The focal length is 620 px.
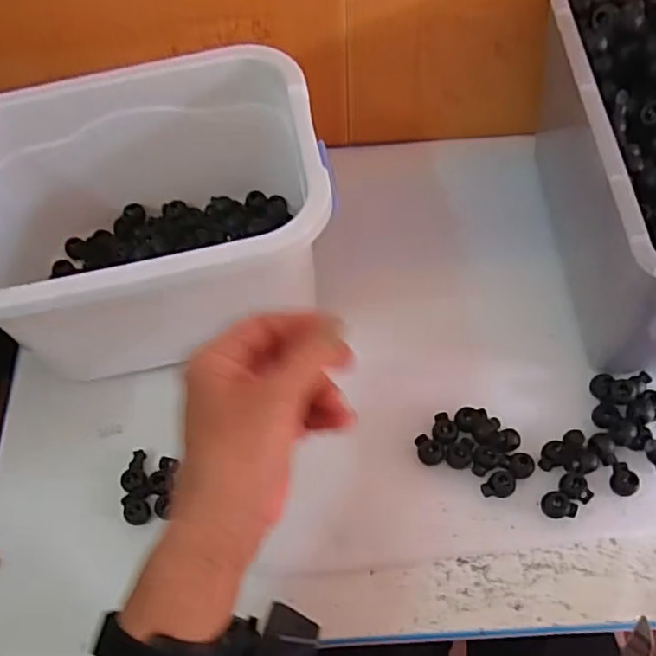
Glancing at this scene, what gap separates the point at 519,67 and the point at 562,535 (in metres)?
0.385

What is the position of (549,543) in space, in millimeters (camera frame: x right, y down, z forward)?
(146, 142, 385)

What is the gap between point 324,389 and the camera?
1.050 feet

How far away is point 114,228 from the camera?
0.558 m

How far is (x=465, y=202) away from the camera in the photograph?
580 millimetres

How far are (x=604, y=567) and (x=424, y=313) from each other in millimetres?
245

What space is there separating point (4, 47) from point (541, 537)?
55.5 centimetres

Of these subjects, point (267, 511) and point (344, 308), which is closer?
point (267, 511)

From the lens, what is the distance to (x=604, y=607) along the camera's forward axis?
1.181 ft

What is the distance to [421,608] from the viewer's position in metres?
0.366

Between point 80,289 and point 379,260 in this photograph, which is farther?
point 379,260

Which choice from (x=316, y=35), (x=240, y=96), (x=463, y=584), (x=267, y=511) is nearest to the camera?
(x=267, y=511)

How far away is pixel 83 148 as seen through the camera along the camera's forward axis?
0.515 meters

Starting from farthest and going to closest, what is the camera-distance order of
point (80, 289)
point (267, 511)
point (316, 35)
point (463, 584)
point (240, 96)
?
point (316, 35), point (240, 96), point (80, 289), point (463, 584), point (267, 511)

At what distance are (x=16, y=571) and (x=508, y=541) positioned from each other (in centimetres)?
33.3

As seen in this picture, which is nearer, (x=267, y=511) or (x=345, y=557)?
(x=267, y=511)

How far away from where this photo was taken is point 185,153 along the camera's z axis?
20.74 inches

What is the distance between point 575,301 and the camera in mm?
493

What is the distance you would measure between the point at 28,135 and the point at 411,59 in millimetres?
304

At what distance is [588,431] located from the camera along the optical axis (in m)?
0.413

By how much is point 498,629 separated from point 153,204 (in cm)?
42.7

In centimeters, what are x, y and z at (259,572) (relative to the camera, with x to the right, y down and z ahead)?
(-4.3, 15.5, 37.0)

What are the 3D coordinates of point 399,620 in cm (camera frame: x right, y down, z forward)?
(4.5, 18.4, 36.2)
